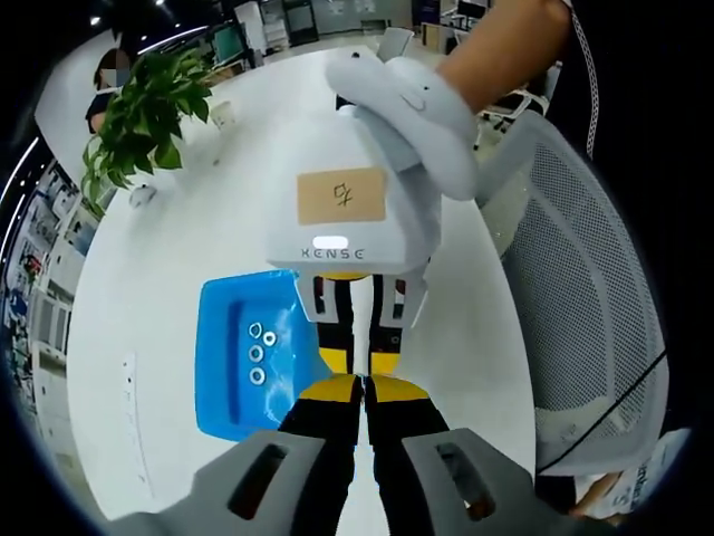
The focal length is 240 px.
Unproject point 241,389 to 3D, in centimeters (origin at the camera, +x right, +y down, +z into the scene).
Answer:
(-13.5, 13.5, 21.5)

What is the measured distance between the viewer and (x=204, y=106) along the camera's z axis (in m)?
0.344

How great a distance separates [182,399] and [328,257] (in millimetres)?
323

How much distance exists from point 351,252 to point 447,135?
43 mm

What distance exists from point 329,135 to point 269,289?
0.209 m

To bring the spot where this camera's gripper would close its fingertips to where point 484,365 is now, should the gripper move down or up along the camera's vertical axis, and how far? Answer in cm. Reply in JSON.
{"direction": "down", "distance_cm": 4.4}

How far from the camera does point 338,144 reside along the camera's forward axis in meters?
0.063

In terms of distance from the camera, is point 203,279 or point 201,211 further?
point 201,211

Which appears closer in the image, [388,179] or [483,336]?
[388,179]

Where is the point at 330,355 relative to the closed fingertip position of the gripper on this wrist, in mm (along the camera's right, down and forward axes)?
(-27, 6, 50)

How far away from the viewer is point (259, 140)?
441mm

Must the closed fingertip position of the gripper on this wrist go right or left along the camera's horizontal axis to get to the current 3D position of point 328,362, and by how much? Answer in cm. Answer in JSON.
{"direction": "left", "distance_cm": 2.9}

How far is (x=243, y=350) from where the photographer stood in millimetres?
237

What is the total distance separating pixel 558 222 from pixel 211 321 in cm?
42.7

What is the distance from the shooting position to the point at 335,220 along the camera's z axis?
65 mm

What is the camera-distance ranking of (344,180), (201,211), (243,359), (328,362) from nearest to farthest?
(344,180) → (328,362) → (243,359) → (201,211)

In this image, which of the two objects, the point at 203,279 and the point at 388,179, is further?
the point at 203,279

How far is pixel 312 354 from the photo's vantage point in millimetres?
229

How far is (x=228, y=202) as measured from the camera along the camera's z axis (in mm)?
354

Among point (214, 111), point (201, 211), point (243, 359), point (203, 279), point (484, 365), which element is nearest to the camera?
point (484, 365)

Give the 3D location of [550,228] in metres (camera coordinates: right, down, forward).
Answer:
(0.241, -0.051, 0.226)

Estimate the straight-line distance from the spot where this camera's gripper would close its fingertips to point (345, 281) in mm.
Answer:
68

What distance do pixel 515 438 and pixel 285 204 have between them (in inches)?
11.66

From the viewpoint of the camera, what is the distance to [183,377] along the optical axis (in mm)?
223

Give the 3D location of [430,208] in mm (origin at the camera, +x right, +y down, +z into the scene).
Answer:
(25, -22, 81)

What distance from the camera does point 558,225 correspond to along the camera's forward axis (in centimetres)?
21.3

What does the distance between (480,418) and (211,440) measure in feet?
1.022
